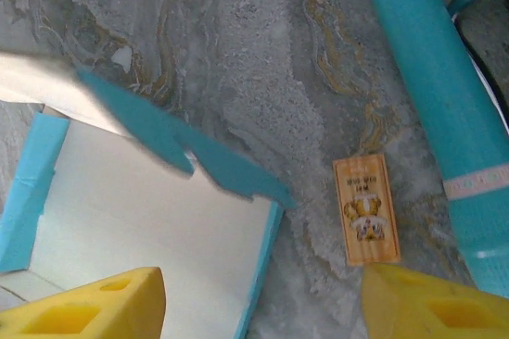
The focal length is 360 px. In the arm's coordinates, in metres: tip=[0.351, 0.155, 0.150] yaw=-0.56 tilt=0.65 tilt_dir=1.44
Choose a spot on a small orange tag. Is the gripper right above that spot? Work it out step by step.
Small orange tag: pixel (370, 230)
Spot straight below the gripper: (329, 232)
Error right in the image: about 0.025 m
Error up in the image: about 0.004 m
Image right, in the arm's axes = (cos(yaw), sin(yaw)) = (cos(-0.56), sin(-0.56)) = (0.847, -0.531)
Image up, in the arm's axes = (-sin(yaw), cos(yaw)) = (0.531, 0.847)
Move = error right * image right + error up * image up = 0.025 * (0.847, -0.531) + 0.004 * (0.531, 0.847) = (0.023, -0.010) m
Goal = tip + move = (0.351, 0.155) + (0.023, -0.010) = (0.374, 0.145) m
Distance to move = sqrt(0.023^2 + (-0.010)^2) = 0.025 m
Lined up (within 0.02 m)? 0.025 >= 0.02, so no
